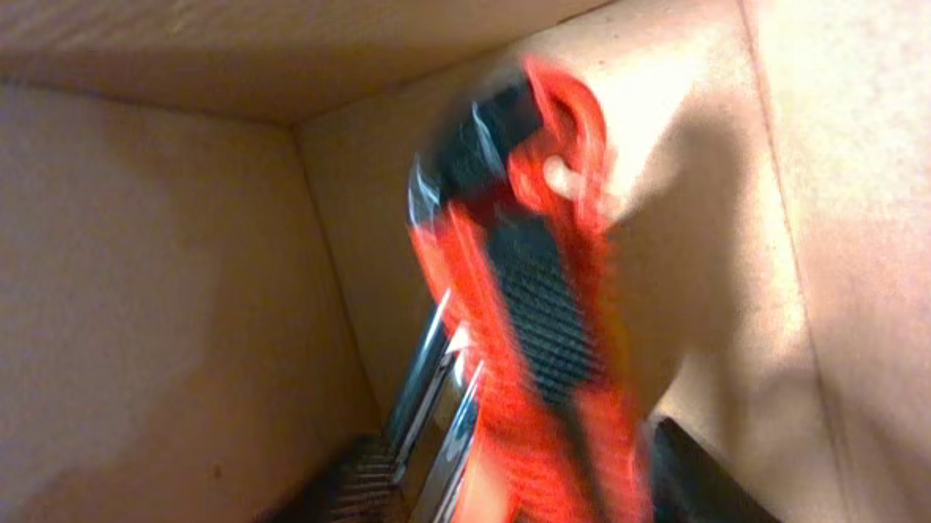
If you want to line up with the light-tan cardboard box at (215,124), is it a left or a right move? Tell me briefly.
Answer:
Left, that's it.
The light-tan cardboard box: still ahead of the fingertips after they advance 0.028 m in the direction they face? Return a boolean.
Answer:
true
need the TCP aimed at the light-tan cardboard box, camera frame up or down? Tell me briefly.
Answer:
Up in the wrist-cam view.
